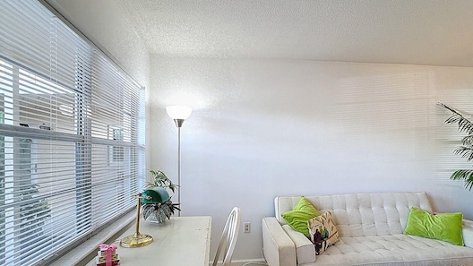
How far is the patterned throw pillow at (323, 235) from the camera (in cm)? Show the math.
Opposite edges: (312, 218), (324, 251)
Real size ~ 32.4 cm
Size in the image = sqrt((324 - 312)**2 + (251 - 218)**2) = 35 px
Focal length ~ 250 px
Distance = focal length * real size / size in the image = 250 * 32.4 / 35 = 231.4 cm
